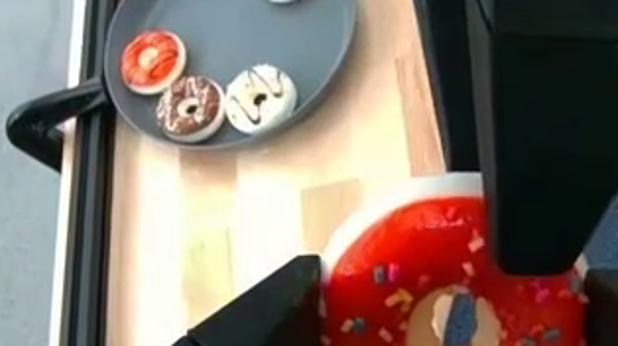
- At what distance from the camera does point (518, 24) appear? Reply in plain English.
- Roughly 7.2 cm.
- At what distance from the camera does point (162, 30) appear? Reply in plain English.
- Roughly 51.0 cm.
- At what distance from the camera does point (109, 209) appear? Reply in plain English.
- Roughly 47.4 cm.
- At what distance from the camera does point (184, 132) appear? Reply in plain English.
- Roughly 45.6 cm.
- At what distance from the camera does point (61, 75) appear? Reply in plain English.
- Roughly 178.1 cm.
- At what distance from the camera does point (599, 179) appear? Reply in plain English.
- Roughly 8.0 cm.
